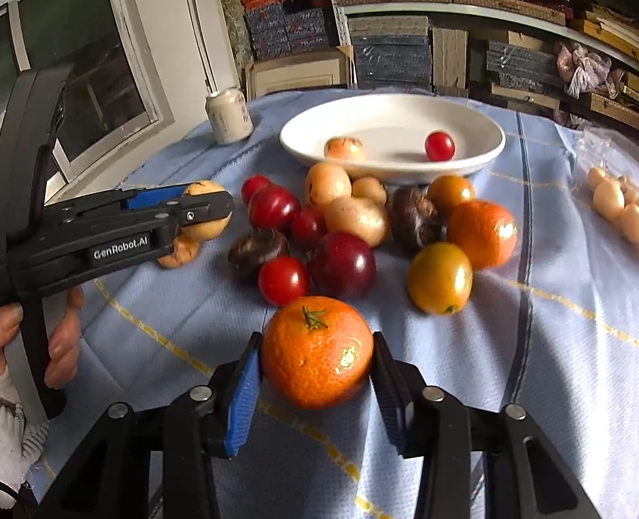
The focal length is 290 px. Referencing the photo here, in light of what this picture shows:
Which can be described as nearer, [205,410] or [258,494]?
[205,410]

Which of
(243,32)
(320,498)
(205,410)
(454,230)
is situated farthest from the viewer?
(243,32)

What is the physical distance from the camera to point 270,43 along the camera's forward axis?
133.2 cm

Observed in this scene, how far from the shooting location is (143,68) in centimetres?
99.7

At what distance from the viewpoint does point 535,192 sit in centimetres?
22.0

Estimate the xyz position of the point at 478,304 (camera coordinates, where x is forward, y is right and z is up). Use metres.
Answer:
(0.152, 0.096, -0.026)

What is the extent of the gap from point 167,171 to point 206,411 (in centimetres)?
45.5

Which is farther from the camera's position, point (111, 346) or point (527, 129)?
point (527, 129)

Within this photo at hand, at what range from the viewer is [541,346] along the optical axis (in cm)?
11.4

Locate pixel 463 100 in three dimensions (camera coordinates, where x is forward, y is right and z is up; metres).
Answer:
(0.454, 0.290, 0.323)

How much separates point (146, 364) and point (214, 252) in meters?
0.108

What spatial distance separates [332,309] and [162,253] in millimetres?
83

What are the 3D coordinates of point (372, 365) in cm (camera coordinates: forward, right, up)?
(10.4, 2.1, -4.1)

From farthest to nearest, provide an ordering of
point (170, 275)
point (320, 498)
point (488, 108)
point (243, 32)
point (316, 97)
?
1. point (243, 32)
2. point (316, 97)
3. point (488, 108)
4. point (170, 275)
5. point (320, 498)

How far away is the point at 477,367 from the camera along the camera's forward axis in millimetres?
125

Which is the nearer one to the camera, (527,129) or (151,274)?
(151,274)

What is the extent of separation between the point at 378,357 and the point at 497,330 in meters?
0.088

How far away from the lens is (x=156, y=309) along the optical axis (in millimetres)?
193

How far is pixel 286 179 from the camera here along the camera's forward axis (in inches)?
11.29

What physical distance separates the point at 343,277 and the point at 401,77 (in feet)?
4.684

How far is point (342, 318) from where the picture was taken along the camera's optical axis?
104 millimetres

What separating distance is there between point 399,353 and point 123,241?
0.144 meters

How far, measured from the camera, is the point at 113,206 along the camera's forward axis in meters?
0.157
